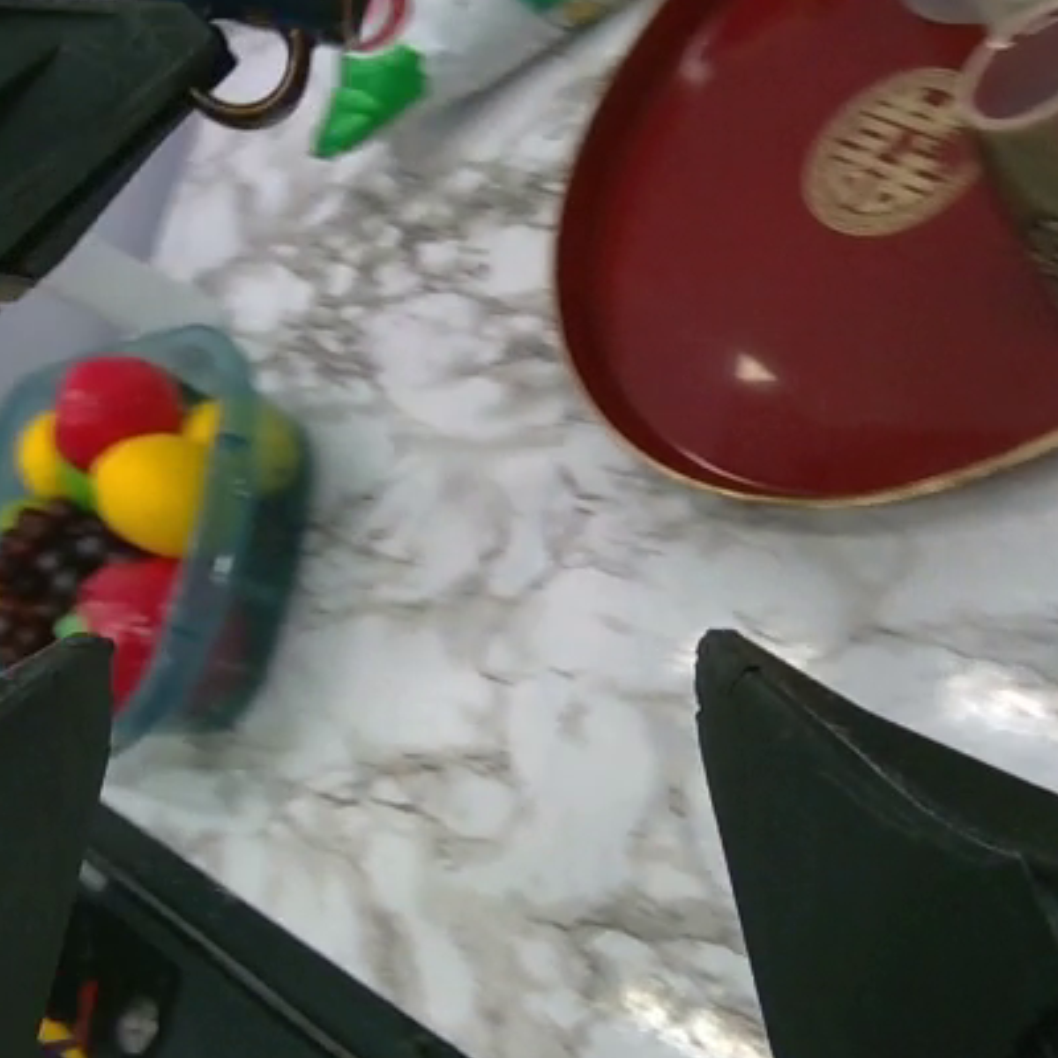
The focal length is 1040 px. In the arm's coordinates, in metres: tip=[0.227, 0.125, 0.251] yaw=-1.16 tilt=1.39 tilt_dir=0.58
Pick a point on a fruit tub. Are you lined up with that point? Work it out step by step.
Fruit tub: pixel (204, 675)
Spot straight below the gripper: (973, 835)
Offset right in the image ≈ -0.338 m
Offset up in the image ≈ 0.113 m
Image right, in the arm's axes = (cos(yaw), sin(yaw)) = (cos(-1.16), sin(-1.16)) = (0.399, -0.917)
Image up, in the arm's axes = (-sin(yaw), cos(yaw)) = (0.917, 0.399)
Move = offset right · image right + offset up · image up = -0.338 · (0.399, -0.917) + 0.113 · (0.917, 0.399) = (-0.031, 0.355) m
Target = tip + move = (0.227, 0.125) + (-0.031, 0.355) = (0.196, 0.480) m
Distance to move = √((-0.031)² + 0.355²) = 0.356 m
Lined up (within 0.02 m)? 0.356 ≥ 0.02, so no
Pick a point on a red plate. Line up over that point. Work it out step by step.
Red plate: pixel (810, 313)
Spot straight below the gripper: (973, 835)
Offset right in the image ≈ -0.015 m
Offset up in the image ≈ 0.198 m
Image right, in the arm's axes = (cos(yaw), sin(yaw)) = (cos(-1.16), sin(-1.16)) = (0.399, -0.917)
Image up, in the arm's axes = (-sin(yaw), cos(yaw)) = (0.917, 0.399)
Move = offset right · image right + offset up · image up = -0.015 · (0.399, -0.917) + 0.198 · (0.917, 0.399) = (0.176, 0.093) m
Target = tip + move = (0.227, 0.125) + (0.176, 0.093) = (0.403, 0.218) m
Distance to move = √(0.176² + 0.093²) = 0.199 m
Lined up before the move (within 0.02 m)? 0.199 ≥ 0.02, so no
